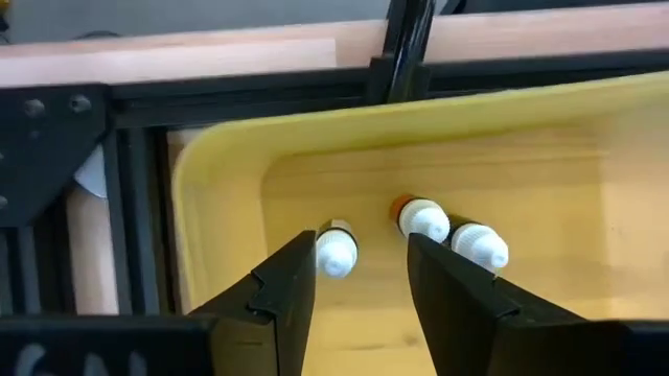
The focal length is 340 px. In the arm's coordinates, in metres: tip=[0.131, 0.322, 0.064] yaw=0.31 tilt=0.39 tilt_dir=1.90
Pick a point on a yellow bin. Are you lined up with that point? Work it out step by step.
Yellow bin: pixel (524, 136)
Where the gripper would land: (359, 234)
Gap right in the picture ≈ 0.080 m
Gap up in the picture ≈ 0.047 m
Picture right, in the arm's axes = (cos(yaw), sin(yaw)) = (cos(0.31), sin(0.31)) = (0.952, 0.305)
Picture up, in the arm's axes = (-sin(yaw), cos(yaw)) = (-0.305, 0.952)
Move = gap right × picture right + gap up × picture up = 0.080 × (0.952, 0.305) + 0.047 × (-0.305, 0.952) = (0.062, 0.069) m
Goal = tip + move = (0.131, 0.322) + (0.062, 0.069) = (0.193, 0.391) m
Length of the move = √(0.062² + 0.069²) = 0.093 m
Lined up (within 0.02 m)? 0.093 ≥ 0.02, so no
